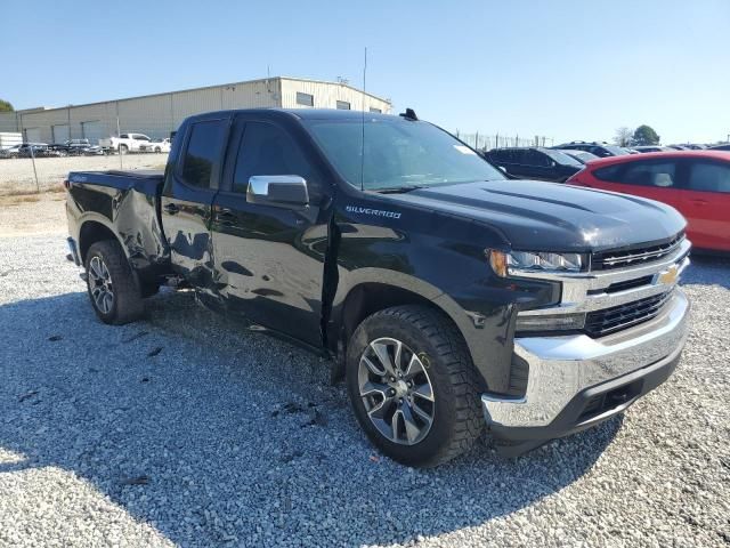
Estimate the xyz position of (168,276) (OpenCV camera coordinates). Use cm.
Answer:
(-171, 2, 495)

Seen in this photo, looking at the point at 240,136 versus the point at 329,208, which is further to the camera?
the point at 240,136

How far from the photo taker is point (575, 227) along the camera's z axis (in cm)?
260

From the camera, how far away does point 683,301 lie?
132 inches

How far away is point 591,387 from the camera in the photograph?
2584mm

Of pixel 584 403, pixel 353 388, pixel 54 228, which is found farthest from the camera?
pixel 54 228

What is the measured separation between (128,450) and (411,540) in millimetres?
1719

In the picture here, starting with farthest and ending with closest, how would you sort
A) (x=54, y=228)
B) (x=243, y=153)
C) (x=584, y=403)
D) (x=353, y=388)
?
(x=54, y=228) → (x=243, y=153) → (x=353, y=388) → (x=584, y=403)

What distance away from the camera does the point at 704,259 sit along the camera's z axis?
26.8 ft

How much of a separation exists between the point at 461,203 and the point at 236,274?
175 cm

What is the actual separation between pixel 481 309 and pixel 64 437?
2588 millimetres

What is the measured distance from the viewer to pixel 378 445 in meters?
3.18

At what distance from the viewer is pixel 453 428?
278cm

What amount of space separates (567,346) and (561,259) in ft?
1.26

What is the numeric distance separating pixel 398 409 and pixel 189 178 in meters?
2.57

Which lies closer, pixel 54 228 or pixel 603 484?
pixel 603 484

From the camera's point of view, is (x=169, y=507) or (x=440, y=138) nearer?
(x=169, y=507)

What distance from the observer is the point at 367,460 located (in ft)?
10.3

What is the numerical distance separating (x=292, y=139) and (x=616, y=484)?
8.93 ft

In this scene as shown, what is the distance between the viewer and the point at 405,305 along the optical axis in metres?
3.03

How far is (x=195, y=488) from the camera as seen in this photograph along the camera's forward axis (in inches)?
114

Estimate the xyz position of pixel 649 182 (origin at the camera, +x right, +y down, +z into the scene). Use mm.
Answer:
(4081, -1317, 8156)

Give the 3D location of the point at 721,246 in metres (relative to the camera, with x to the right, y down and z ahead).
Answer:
(4.72, -0.37, 7.54)
